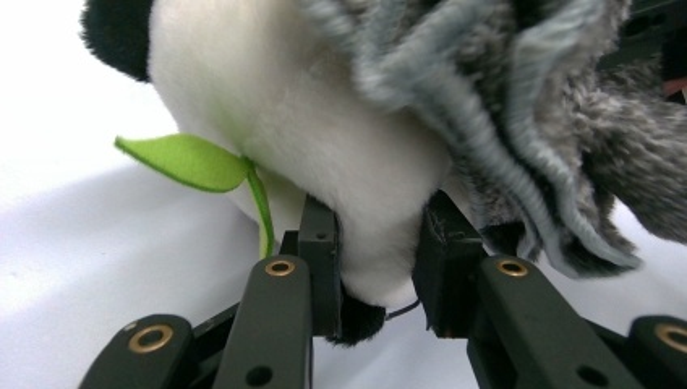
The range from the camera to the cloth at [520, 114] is 83 mm.
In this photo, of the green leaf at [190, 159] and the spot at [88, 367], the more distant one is the spot at [88, 367].
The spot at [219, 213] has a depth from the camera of 157 mm.
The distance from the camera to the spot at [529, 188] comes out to 97 mm.
